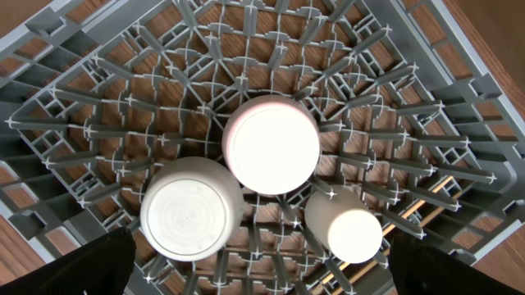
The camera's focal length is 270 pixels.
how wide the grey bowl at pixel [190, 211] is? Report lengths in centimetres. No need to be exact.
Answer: About 11 cm.
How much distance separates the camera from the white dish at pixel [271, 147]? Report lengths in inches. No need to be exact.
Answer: About 11 in.
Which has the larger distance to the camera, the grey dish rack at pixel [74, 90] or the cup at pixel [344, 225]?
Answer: The grey dish rack.
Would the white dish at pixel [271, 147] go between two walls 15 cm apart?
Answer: Yes.
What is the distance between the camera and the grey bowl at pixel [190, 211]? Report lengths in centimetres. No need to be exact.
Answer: About 28 cm.
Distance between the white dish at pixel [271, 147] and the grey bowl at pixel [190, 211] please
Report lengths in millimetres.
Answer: About 107 mm.
